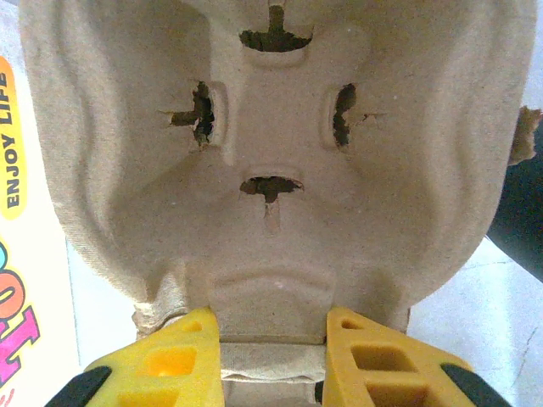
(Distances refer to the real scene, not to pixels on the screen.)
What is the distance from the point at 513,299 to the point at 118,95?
8.92 inches

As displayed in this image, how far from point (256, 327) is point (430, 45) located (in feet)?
0.267

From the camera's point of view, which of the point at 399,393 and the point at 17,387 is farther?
the point at 17,387

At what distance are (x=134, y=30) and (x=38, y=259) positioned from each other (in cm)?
14.7

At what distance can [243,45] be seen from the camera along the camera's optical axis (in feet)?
0.343

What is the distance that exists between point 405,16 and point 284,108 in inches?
1.77

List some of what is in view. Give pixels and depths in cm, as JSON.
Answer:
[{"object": "pulp cup tray", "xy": [271, 153], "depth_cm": 11.6}]

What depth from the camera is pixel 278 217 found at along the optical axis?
0.104 m

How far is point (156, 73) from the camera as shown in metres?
0.091

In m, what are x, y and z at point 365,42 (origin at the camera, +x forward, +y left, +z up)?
(0.095, -0.028, 0.046)

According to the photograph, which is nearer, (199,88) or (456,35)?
(456,35)

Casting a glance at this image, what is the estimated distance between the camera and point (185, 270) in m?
0.093

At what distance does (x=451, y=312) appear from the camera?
0.196 metres

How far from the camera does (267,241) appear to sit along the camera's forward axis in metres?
0.094

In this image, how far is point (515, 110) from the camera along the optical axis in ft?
0.238

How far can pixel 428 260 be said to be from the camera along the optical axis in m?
0.086

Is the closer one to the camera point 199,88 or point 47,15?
point 47,15

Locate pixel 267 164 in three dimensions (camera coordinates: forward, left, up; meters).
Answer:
(0.116, 0.000, 0.014)
